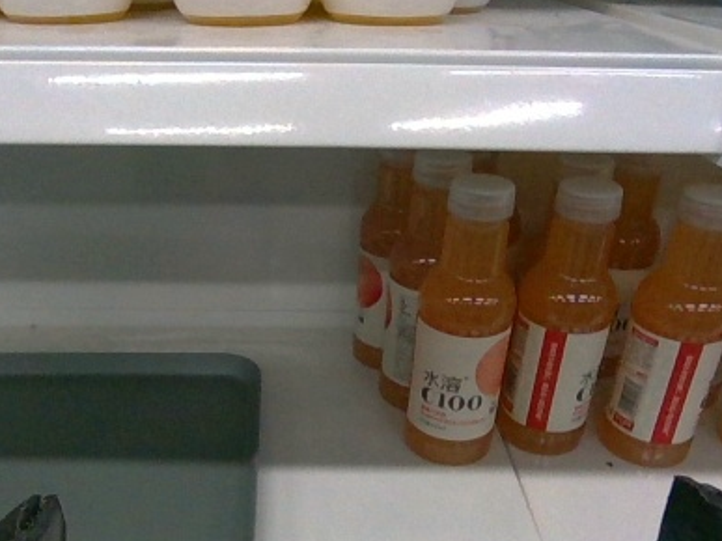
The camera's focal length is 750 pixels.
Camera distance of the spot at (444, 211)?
52.0cm

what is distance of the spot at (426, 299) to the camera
49.3cm

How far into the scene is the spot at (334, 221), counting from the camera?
64.4cm

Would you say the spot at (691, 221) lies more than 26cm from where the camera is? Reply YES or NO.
YES

